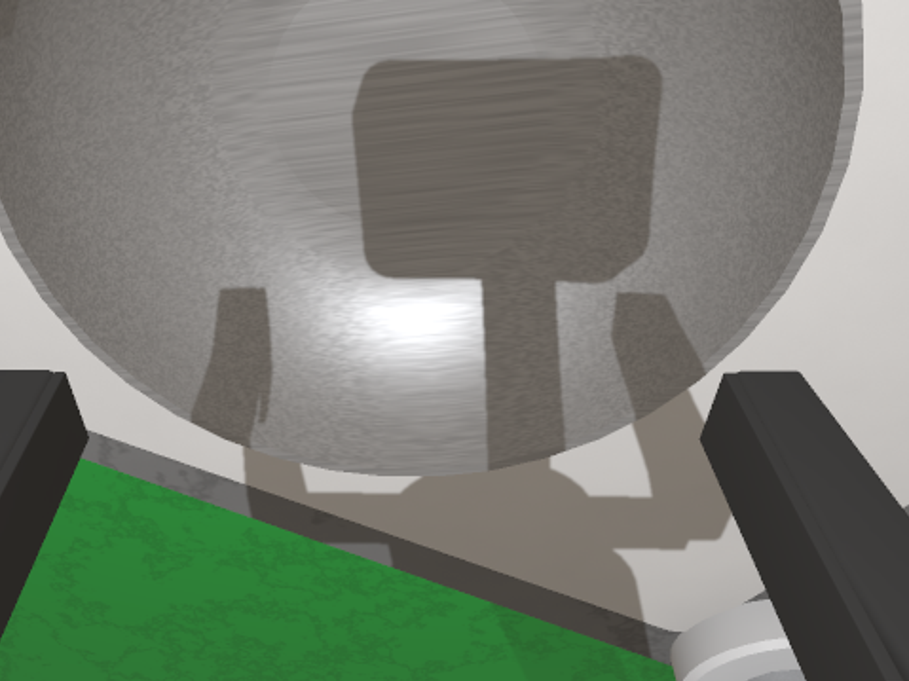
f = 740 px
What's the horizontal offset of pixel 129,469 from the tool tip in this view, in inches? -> 4.0 inches left
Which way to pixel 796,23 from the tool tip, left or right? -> right
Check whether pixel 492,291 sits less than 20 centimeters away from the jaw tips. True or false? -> true
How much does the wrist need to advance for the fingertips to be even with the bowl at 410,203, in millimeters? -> 110 millimeters
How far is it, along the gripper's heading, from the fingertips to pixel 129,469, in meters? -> 0.123 meters
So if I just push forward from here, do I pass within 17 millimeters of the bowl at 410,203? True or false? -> false
